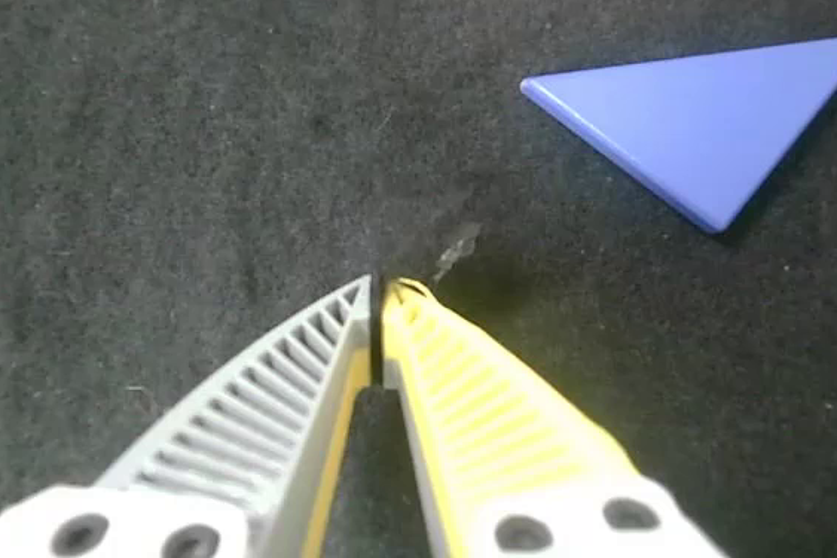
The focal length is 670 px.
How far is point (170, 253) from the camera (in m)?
0.142
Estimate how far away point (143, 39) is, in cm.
14.8
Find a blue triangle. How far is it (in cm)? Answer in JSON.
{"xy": [709, 128], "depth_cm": 13.3}
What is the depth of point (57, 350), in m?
0.143
